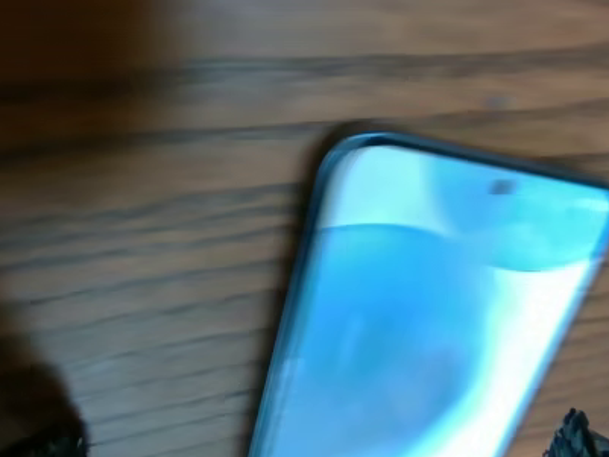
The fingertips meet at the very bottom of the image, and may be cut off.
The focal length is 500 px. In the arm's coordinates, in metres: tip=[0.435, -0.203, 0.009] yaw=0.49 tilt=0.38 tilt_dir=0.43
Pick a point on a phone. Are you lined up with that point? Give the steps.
Phone: at (459, 237)
Spot straight below the gripper: (295, 402)
Offset right in the image ≈ 0.035 m
Offset up in the image ≈ 0.034 m
Image right, in the arm's axes = (cos(yaw), sin(yaw)) = (cos(0.49), sin(0.49)) = (0.882, 0.471)
Image up, in the arm's axes = (-sin(yaw), cos(yaw)) = (-0.471, 0.882)
Move = offset right · image right + offset up · image up = 0.035 · (0.882, 0.471) + 0.034 · (-0.471, 0.882) = (0.015, 0.046) m
Goal = tip + move = (0.435, -0.203) + (0.015, 0.046) = (0.450, -0.157) m
Length of the move = √(0.015² + 0.046²) = 0.048 m
Lined up (within 0.02 m)? 0.048 ≥ 0.02, so no
